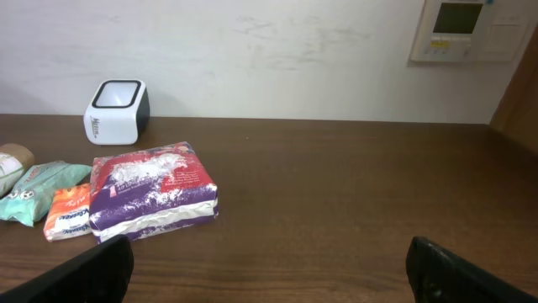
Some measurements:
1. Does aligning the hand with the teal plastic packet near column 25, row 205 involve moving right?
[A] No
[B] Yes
[A] No
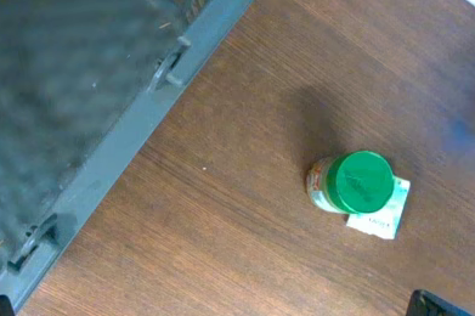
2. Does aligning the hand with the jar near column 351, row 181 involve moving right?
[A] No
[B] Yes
[B] Yes
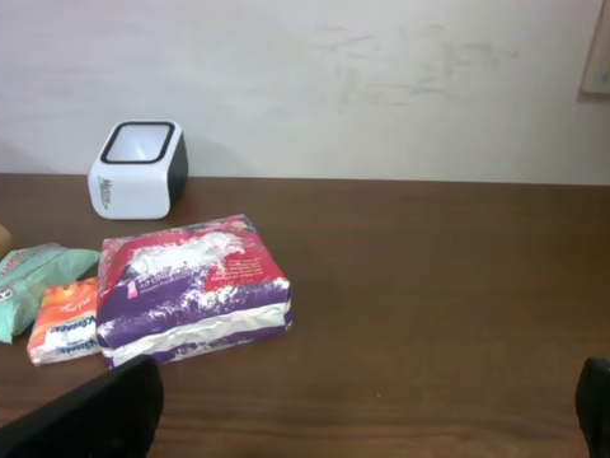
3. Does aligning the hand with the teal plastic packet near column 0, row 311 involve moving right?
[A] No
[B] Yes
[A] No
